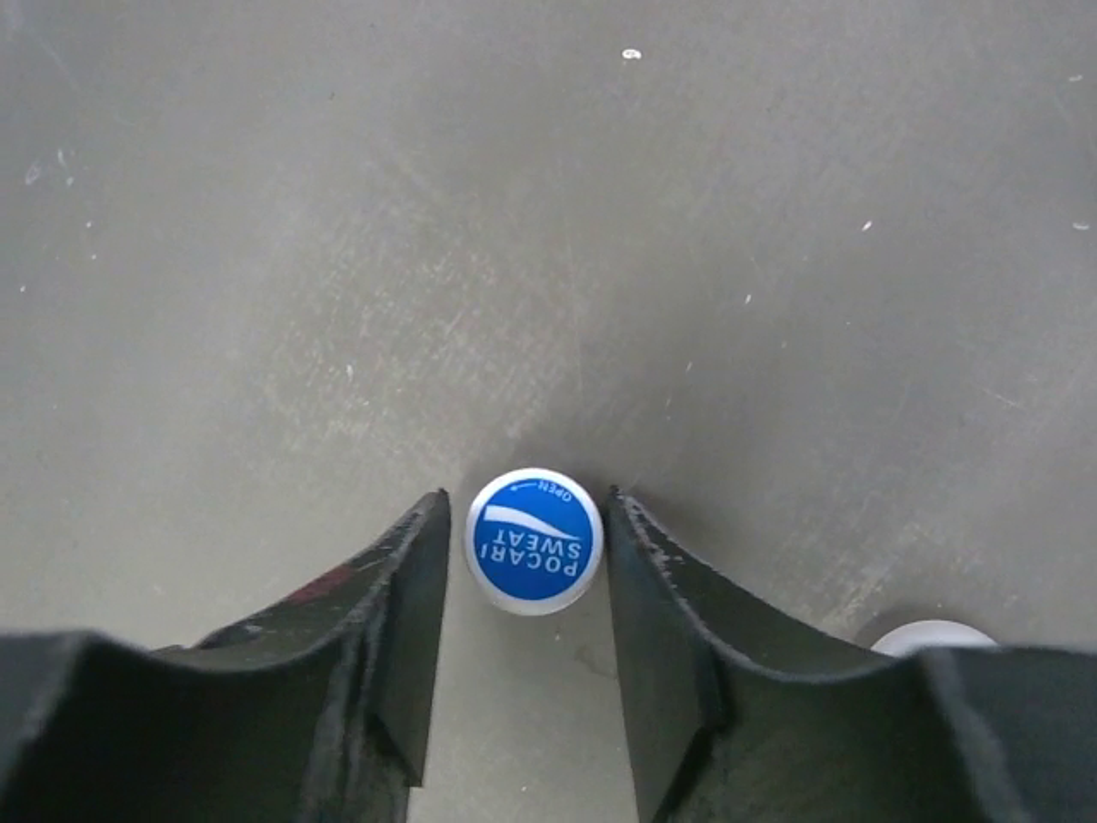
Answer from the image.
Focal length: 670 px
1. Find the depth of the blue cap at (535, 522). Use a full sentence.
The range from the camera to the blue cap at (535, 522) is 13.9cm.
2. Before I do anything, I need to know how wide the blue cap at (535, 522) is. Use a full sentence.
The true width of the blue cap at (535, 522) is 2.8cm.
